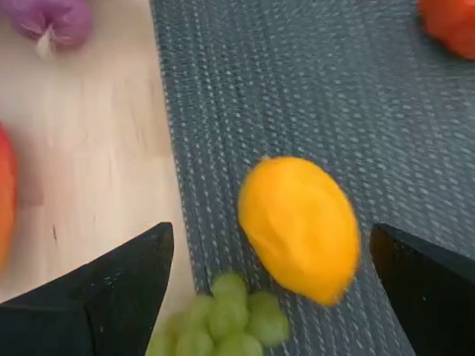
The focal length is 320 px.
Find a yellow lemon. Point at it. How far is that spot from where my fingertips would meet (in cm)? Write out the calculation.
Where the fingertips would meet: pixel (277, 235), depth ≈ 10.9 cm
Yellow lemon: pixel (298, 219), depth ≈ 14.7 cm
Ahead = object depth − fingertip depth = 14.7 − 10.9 = 3.8 cm
Right of the fingertips ≈ 1.3 cm
Down from the fingertips ≈ -0.1 cm
Straight-line distance = √(ahead² + right² + down²) = √(3.8² + 1.3² + (-0.1)²) = 4.0 cm
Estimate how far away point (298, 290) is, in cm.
15.1
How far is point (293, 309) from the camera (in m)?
0.186
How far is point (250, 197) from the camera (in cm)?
16.0
